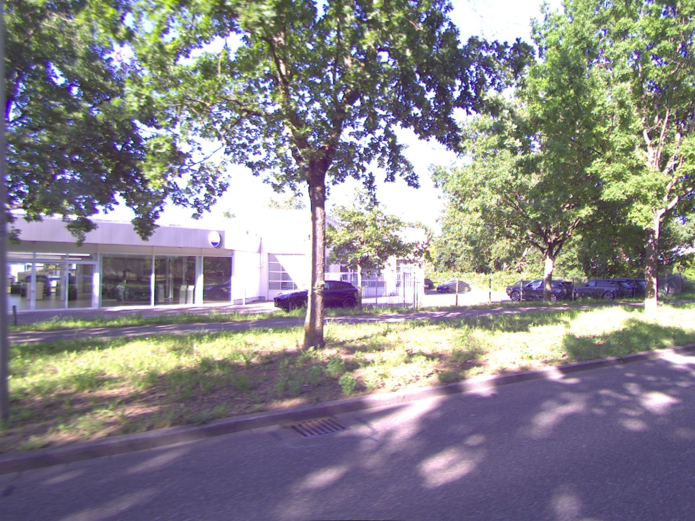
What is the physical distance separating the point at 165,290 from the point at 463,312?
28.3 meters

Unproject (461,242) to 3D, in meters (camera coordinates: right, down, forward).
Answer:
(5.69, -0.84, 21.26)

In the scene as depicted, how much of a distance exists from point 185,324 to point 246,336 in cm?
312

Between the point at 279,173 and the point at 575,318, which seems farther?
the point at 575,318

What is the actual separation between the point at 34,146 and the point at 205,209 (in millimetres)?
3935

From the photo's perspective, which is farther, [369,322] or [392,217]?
[392,217]

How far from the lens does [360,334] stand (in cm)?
902

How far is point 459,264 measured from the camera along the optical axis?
195 ft

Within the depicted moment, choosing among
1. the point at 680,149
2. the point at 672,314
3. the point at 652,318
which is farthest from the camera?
the point at 672,314

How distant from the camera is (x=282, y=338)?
8.62 metres

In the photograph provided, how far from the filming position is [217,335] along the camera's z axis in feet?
28.2

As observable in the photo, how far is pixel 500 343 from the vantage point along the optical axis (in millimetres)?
8174

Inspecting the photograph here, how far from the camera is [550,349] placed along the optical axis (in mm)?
7634

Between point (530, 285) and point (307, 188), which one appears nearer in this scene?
point (307, 188)

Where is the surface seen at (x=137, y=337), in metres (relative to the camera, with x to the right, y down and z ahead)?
(-4.04, 1.44, 8.34)

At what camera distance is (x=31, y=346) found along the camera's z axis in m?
7.61

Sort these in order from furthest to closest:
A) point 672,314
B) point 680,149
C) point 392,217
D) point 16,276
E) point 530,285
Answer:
point 530,285
point 16,276
point 392,217
point 672,314
point 680,149

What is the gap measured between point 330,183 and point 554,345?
5.13m

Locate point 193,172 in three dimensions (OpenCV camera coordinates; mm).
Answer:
(-3270, -1807, 9181)

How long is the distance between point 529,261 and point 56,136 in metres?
49.6

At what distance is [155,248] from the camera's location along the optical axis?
25.4 meters

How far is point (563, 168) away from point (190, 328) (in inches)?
526

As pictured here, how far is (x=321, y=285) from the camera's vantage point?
7710mm
